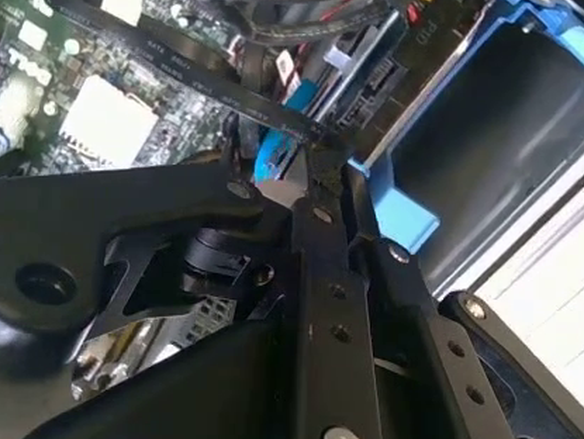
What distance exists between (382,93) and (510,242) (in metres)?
0.06

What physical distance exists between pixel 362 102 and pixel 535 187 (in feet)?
0.20

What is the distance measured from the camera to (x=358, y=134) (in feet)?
0.60

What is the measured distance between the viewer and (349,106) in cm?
17.8

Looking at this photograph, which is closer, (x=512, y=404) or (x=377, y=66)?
(x=512, y=404)

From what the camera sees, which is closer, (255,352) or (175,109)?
(255,352)

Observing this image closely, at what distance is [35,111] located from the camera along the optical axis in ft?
1.08

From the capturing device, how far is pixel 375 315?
0.361 ft

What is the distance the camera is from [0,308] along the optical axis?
0.07 meters

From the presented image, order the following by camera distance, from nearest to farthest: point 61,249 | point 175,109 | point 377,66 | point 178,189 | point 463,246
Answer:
1. point 61,249
2. point 178,189
3. point 377,66
4. point 463,246
5. point 175,109

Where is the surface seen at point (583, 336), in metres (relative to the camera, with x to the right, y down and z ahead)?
(0.204, 0.082, 0.384)

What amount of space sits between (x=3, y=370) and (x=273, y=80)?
209mm

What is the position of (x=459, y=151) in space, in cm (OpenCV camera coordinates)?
(7.6, -3.1, 25.0)

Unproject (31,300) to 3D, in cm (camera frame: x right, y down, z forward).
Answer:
(-3.1, 1.0, 6.8)

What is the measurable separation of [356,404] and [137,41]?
12.2 cm

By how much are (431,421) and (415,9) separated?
11.9 cm

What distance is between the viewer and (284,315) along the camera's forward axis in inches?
3.54

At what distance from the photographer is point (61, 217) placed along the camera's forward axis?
8.1cm

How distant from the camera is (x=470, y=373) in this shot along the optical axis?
86 mm

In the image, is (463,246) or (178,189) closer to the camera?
(178,189)

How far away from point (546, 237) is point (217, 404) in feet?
1.09

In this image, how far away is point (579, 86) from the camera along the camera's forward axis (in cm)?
19.4

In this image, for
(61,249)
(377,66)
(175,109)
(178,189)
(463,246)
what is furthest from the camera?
(175,109)
